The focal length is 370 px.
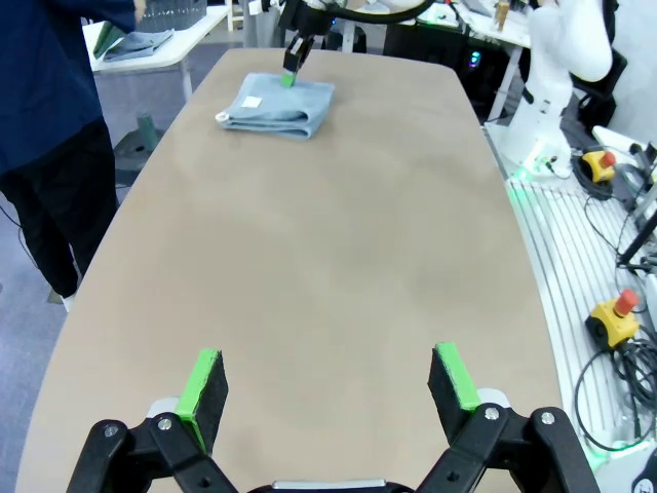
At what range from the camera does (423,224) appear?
504 millimetres

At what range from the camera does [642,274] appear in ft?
2.143

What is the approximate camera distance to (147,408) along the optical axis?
0.326 m

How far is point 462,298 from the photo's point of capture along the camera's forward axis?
43.2cm

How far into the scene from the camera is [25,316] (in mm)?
1260

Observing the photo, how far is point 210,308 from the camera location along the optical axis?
404 millimetres

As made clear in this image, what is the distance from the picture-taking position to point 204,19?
1.086 meters

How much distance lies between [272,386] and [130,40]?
1.078 metres

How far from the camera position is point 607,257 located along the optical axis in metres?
0.686

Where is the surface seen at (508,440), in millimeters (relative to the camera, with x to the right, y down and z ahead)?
(51, 53, 87)

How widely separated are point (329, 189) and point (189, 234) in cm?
20.7

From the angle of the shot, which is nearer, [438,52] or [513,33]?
[513,33]

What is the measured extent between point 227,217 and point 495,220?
38.7cm

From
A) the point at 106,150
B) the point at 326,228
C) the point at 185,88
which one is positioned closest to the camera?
the point at 326,228

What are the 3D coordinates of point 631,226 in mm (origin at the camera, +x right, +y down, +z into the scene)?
(813, -70, 760)

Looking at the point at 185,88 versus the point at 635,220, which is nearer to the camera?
the point at 635,220

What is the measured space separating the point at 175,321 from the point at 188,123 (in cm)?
40.6

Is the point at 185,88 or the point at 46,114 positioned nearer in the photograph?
the point at 46,114

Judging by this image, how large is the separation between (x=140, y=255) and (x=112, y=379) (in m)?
0.169

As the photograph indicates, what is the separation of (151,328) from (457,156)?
1.783ft

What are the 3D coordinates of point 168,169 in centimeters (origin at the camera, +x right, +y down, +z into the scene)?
(-25.3, -13.1, 54.8)

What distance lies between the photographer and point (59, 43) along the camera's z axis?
460 mm

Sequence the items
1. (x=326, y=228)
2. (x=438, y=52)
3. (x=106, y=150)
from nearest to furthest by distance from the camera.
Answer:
1. (x=326, y=228)
2. (x=106, y=150)
3. (x=438, y=52)
